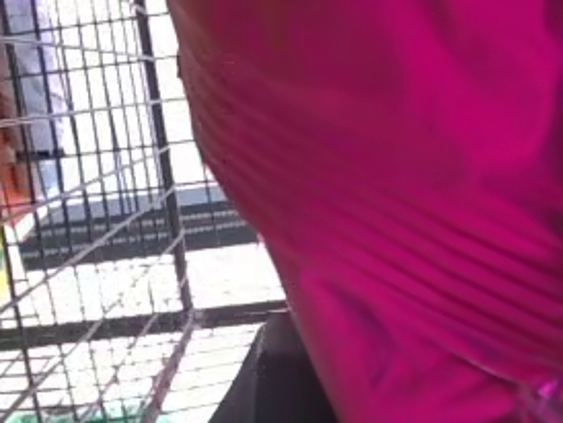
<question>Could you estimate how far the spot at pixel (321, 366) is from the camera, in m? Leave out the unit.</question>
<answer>0.068</answer>
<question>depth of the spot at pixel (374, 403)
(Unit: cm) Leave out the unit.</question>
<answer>6.5</answer>
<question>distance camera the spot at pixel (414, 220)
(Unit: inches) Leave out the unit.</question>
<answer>2.5</answer>
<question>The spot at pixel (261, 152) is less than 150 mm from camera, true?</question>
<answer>Yes</answer>
